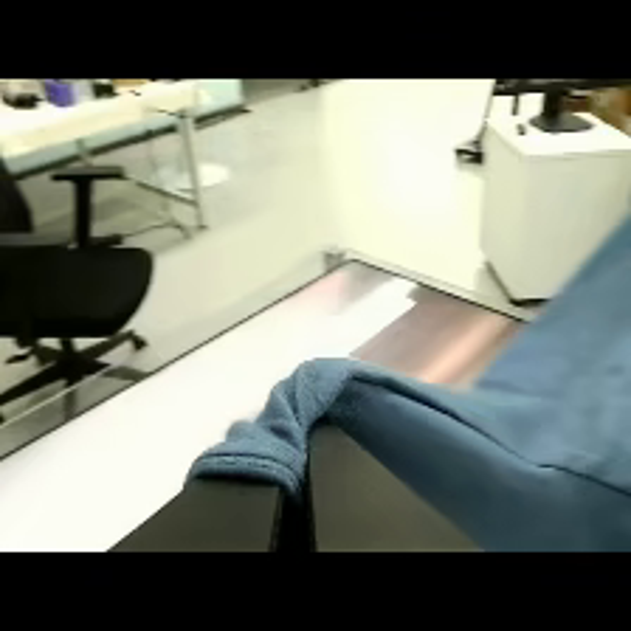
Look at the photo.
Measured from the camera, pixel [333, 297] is 1.52 m away.
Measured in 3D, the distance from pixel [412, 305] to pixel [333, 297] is 0.18 m.
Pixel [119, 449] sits 1.14 m from the camera.
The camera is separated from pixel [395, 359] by 1.31 m.
